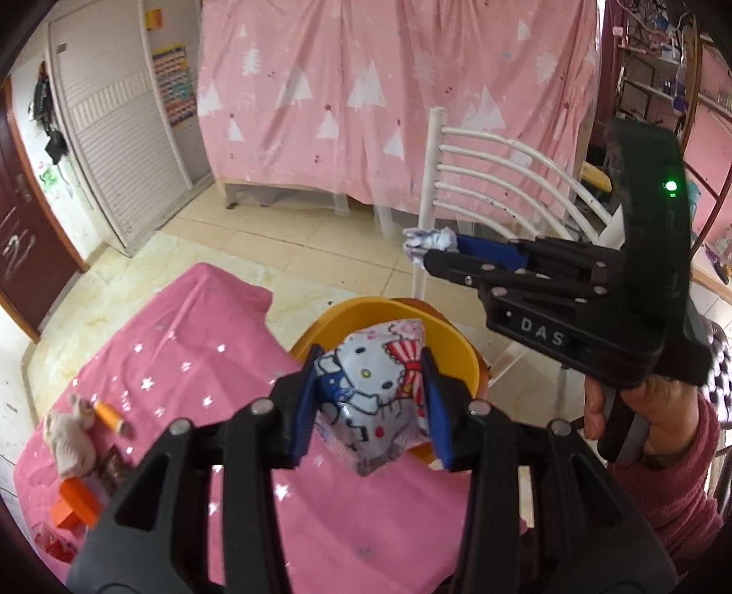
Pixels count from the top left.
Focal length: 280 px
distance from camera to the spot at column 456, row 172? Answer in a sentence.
From where the picture was taken, the spot at column 456, row 172 is about 17.3 inches away.
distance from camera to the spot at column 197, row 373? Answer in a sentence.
From where the picture was taken, the spot at column 197, row 373 is about 8.3 inches away.
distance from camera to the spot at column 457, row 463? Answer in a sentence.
From where the picture was taken, the spot at column 457, row 463 is about 2.4 inches away.
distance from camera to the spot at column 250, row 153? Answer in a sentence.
From where the picture was taken, the spot at column 250, row 153 is about 53.6 inches away.
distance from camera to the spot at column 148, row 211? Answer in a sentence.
From where the picture was taken, the spot at column 148, row 211 is about 62.1 inches away.
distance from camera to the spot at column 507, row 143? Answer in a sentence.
From where the picture was taken, the spot at column 507, row 143 is about 13.7 inches away.
